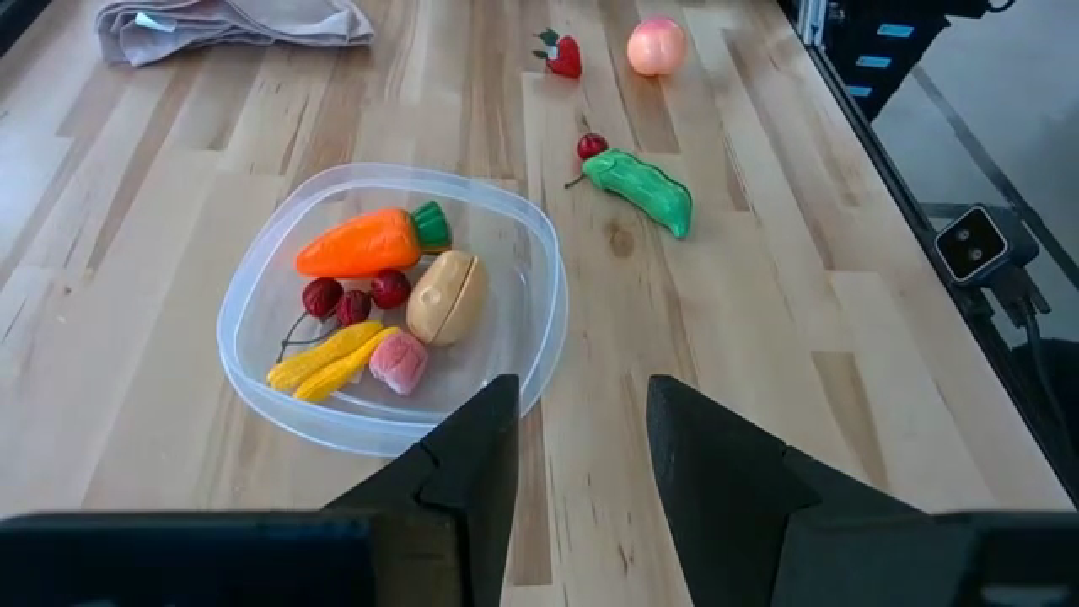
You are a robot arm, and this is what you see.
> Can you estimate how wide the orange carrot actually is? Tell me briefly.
About 3.7 cm, judging by the image.
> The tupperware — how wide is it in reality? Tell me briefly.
Something like 21.0 cm.
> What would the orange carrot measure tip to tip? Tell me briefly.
It's about 9.0 cm long.
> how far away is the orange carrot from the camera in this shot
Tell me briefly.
31.8 cm.
